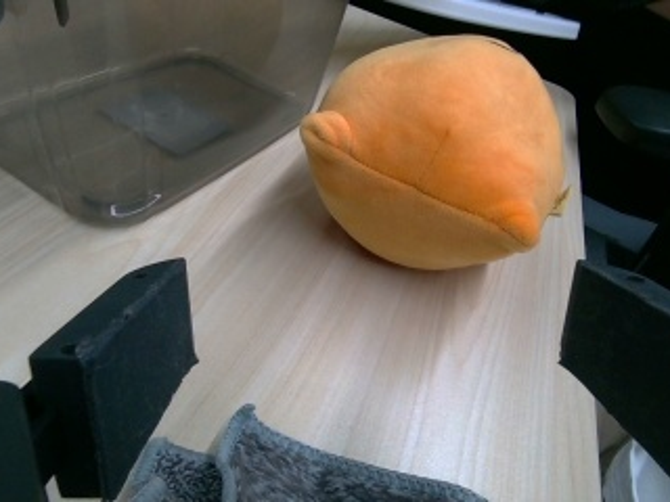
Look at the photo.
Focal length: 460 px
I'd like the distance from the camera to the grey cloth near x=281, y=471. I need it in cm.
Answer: About 15.2 cm from the camera.
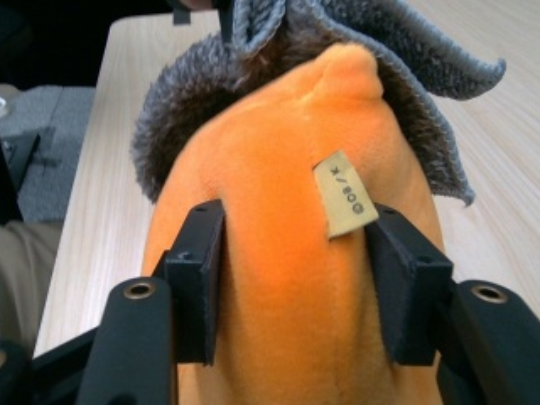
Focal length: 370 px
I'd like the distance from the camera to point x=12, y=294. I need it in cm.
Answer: About 28.2 cm from the camera.
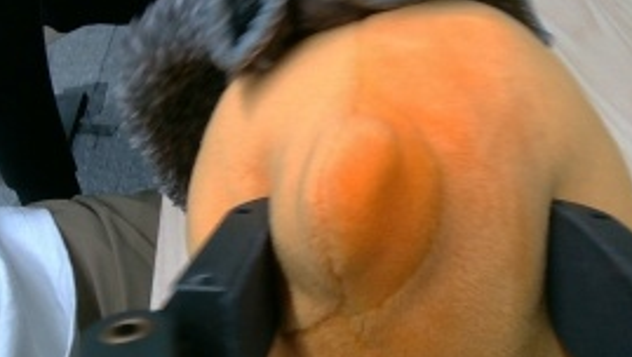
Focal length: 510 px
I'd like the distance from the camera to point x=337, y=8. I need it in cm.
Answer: About 11.9 cm from the camera.
